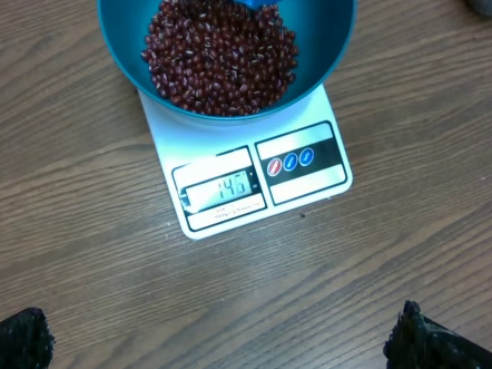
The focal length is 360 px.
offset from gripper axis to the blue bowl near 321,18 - Right 7.2 cm / up 7.7 cm.
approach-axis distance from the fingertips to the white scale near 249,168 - 21.4 cm.
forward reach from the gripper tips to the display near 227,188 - 20.6 cm.
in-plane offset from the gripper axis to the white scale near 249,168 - Right 1.9 cm / down 3.6 cm.
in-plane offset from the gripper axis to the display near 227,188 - Right 0.1 cm / down 5.1 cm.
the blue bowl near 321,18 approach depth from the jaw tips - 23.6 cm.
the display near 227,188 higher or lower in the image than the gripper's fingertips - Higher.
